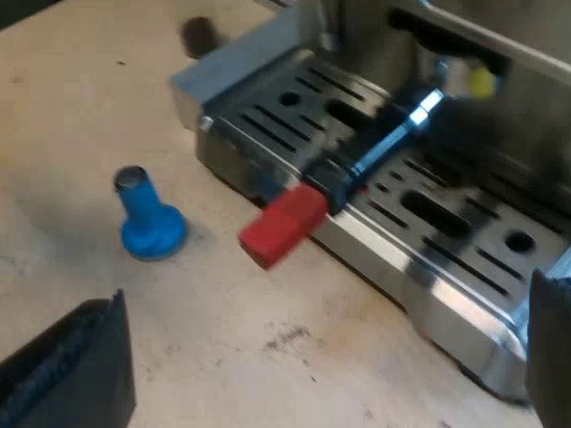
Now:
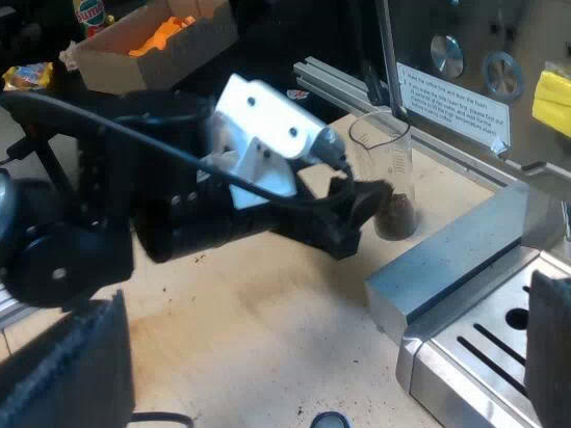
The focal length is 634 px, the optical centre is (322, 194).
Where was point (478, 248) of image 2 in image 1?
[263, 53]
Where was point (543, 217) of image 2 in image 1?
[309, 20]
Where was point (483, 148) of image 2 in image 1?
out of view
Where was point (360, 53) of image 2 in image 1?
out of view
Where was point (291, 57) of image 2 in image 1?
out of view
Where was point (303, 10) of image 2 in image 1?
out of view
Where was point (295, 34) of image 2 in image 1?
out of view
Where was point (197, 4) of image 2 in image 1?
out of view
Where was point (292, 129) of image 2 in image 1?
out of view
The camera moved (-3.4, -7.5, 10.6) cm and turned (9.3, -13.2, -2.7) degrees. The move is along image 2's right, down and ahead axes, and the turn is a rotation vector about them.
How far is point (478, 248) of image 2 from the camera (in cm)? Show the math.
Match in image 1: (263, 53)
Lens distortion: small
Corrected for the turn = (263, 53) rotated by (-9.3, 13.2, 2.7) degrees = (414, 159)
Shift in y = 159 - 248 = -89 px
Pixels from centre = 159 - 194 = -35 px
Depth = (focal length * move down - pixels from centre * move ahead) / shift = (634 * (-7.5) - (-35) * 10.6) / (-89) = (-4755 - (-371)) / (-89) = -4384 / (-89) = 49.3 cm
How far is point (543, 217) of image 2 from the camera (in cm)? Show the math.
Match in image 1: (309, 20)
Lens distortion: small
Corrected for the turn = (309, 20) rotated by (-9.3, 13.2, 2.7) degrees = (461, 128)
Shift in y = 128 - 217 = -89 px
Pixels from centre = 128 - 194 = -66 px
Depth = (focal length * move down - pixels from centre * move ahead) / shift = (634 * (-7.5) - (-66) * 10.6) / (-89) = (-4755 - (-699.6)) / (-89) = -4055.4 / (-89) = 45.6 cm
